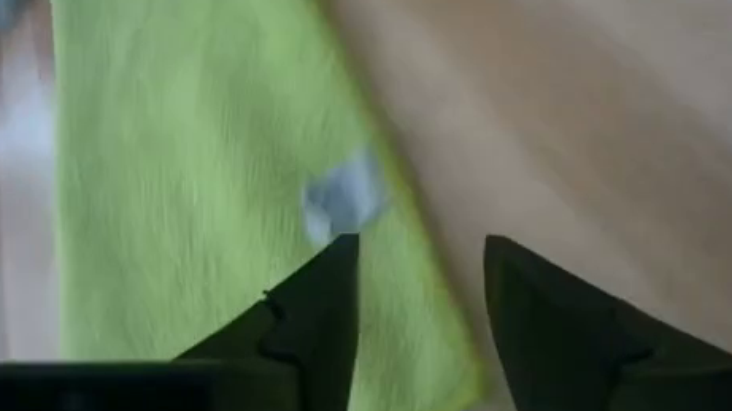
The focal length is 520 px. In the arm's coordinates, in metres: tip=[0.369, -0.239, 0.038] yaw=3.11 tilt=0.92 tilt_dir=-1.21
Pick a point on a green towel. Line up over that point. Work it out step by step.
Green towel: at (215, 113)
Where the gripper would land: (473, 290)
Error right in the picture ≈ -0.099 m
Error up in the picture ≈ 0.082 m
Picture right, in the arm's axes = (cos(yaw), sin(yaw)) = (cos(3.11), sin(3.11)) = (-1.000, 0.032)
Picture up, in the arm's axes = (-sin(yaw), cos(yaw)) = (-0.032, -1.000)
Move = error right × picture right + error up × picture up = -0.099 × (-1.000, 0.032) + 0.082 × (-0.032, -1.000) = (0.096, -0.085) m
Target = tip + move = (0.369, -0.239) + (0.096, -0.085) = (0.465, -0.324) m
Length of the move = √(0.096² + (-0.085)²) = 0.128 m
Lined up before the move (within 0.02 m)? 0.128 ≥ 0.02, so no
